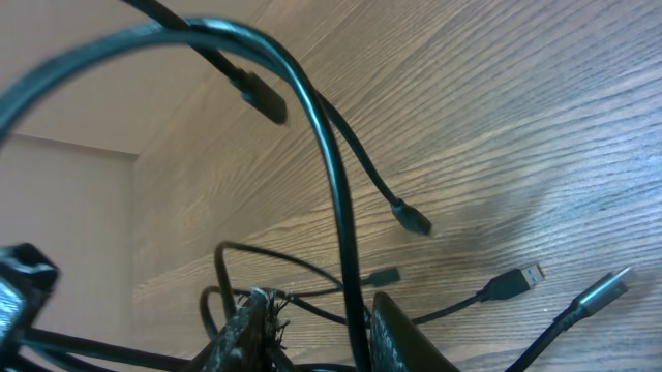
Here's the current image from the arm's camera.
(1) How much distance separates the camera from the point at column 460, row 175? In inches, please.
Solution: 11.5 in
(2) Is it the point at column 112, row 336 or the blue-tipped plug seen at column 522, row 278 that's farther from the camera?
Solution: the point at column 112, row 336
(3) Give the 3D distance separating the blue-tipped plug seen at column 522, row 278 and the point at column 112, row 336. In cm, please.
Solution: 96.3 cm
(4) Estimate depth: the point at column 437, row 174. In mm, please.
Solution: 308 mm
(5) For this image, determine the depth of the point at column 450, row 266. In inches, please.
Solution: 11.4 in
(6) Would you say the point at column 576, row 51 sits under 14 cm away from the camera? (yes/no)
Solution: no
